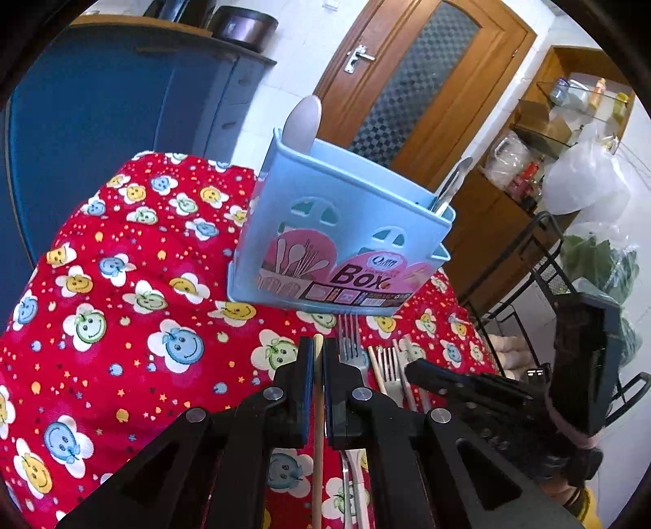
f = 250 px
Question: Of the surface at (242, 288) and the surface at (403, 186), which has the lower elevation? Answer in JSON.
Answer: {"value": "surface at (242, 288)"}

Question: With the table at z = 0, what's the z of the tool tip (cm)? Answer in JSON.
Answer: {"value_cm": 6.6}

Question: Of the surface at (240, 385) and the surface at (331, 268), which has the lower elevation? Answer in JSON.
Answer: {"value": "surface at (240, 385)"}

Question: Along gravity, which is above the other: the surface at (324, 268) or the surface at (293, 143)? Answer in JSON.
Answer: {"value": "surface at (293, 143)"}

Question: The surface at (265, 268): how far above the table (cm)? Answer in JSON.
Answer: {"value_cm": 4.7}

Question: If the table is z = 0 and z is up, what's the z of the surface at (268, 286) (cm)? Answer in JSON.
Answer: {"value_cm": 2.9}

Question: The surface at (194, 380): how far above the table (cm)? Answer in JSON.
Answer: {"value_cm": 0.0}

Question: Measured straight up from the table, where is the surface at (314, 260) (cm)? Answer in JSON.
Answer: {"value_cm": 6.6}

